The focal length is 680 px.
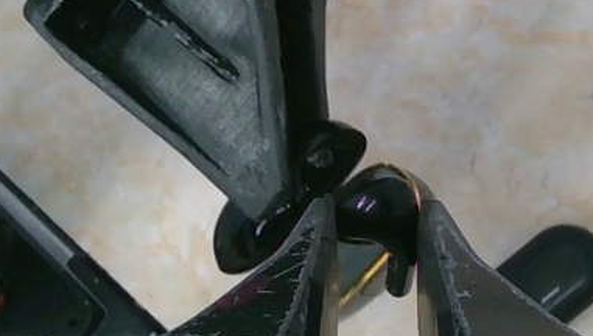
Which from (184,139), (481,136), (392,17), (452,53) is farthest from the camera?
(392,17)

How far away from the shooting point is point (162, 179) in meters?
0.434

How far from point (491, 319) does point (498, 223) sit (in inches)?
10.25

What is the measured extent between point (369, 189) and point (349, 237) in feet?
0.079

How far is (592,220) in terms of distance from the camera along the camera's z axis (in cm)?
31.1

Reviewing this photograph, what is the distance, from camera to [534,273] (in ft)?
0.963

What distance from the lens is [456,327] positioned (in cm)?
8.1

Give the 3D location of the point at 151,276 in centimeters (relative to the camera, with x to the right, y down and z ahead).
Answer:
(-8.2, 6.2, 41.3)

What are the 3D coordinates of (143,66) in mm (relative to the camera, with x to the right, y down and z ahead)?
(-40, -28, 189)

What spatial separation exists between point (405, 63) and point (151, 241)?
0.184 m

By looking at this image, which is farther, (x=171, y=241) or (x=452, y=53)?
(x=171, y=241)

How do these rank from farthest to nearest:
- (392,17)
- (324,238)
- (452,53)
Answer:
(392,17)
(452,53)
(324,238)

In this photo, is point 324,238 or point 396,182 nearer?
point 324,238

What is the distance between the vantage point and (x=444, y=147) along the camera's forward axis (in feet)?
1.174

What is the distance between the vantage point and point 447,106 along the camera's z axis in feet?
1.199

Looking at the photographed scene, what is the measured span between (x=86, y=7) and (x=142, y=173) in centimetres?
26.0

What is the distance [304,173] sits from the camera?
180 mm

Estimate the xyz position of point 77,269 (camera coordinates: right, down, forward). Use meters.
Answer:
(-0.129, 0.060, 0.435)

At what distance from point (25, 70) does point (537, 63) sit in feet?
1.215

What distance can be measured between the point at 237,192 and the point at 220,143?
1.3 cm

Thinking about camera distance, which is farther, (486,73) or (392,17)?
(392,17)

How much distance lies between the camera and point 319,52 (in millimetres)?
202

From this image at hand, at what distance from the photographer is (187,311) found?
1.291 feet
